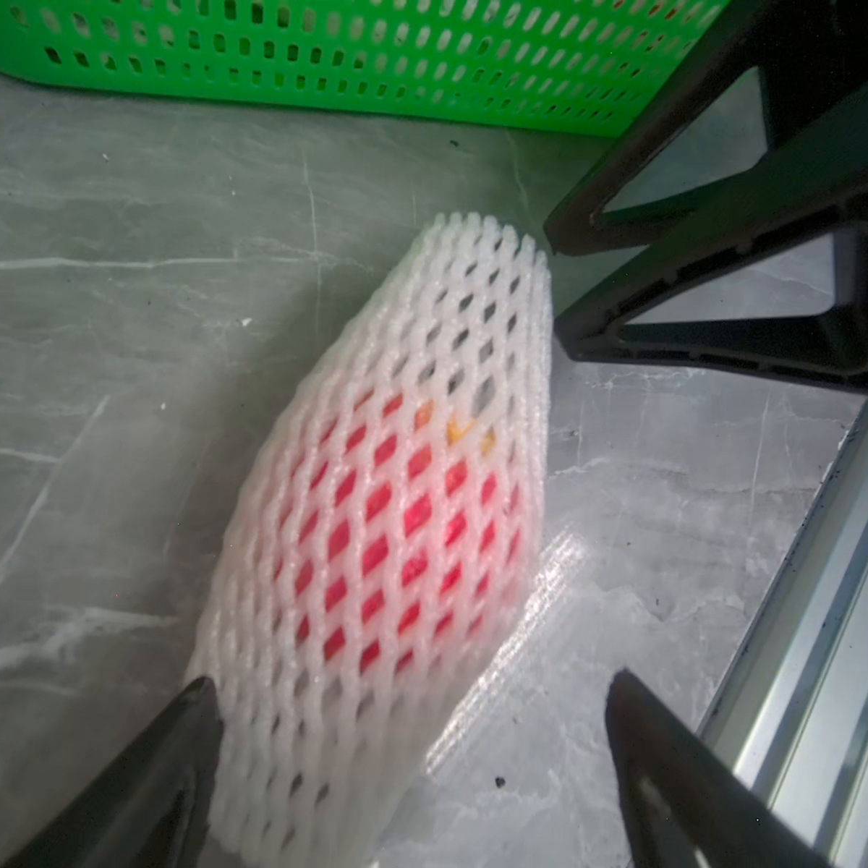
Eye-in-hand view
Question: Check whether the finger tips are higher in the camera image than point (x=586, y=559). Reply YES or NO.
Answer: NO.

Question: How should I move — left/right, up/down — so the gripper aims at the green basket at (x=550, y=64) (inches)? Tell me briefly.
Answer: Translate 2 inches to the right and 5 inches up.

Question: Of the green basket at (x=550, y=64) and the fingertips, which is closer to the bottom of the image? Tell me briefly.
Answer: The fingertips are nearer the bottom of the image than the green basket at (x=550, y=64).

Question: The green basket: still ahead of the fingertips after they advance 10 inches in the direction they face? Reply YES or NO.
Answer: NO

